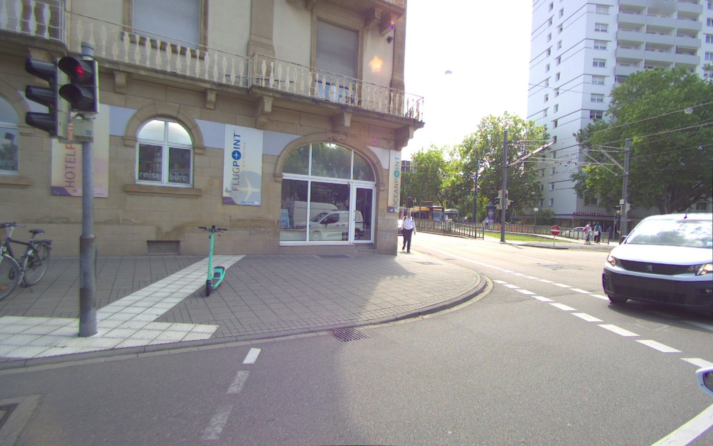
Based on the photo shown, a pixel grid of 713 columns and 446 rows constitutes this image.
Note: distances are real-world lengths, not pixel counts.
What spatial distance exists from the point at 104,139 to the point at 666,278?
12.3 meters

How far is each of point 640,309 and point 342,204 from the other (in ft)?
55.3

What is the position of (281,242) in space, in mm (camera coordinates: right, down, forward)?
(-2486, 510, 11676)

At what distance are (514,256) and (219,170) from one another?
12232 millimetres

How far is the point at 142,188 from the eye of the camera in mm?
9465

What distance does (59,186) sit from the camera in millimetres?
8636

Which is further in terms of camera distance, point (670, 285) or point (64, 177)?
point (64, 177)

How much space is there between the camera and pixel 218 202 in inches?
413

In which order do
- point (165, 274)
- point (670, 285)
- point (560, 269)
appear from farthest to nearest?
1. point (560, 269)
2. point (165, 274)
3. point (670, 285)

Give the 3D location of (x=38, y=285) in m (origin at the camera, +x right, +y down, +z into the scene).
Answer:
(-5.26, 0.94, 5.99)

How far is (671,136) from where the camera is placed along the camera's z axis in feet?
131

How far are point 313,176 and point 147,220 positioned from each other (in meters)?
5.01

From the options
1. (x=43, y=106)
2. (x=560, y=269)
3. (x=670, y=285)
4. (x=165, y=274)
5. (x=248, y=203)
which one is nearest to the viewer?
(x=43, y=106)

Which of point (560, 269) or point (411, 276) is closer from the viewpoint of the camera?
point (411, 276)

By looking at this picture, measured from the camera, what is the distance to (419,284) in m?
7.90

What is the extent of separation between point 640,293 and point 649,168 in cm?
4658

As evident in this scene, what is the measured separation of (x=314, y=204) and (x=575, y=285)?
10.2 meters

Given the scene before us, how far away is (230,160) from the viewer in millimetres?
10595

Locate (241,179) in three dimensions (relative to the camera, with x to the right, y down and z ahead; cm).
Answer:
(-347, -131, 1083)

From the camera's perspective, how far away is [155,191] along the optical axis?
31.6 feet

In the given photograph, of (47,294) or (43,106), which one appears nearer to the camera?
(43,106)

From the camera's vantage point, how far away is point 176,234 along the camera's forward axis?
10.0 m

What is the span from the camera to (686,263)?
6.22 m
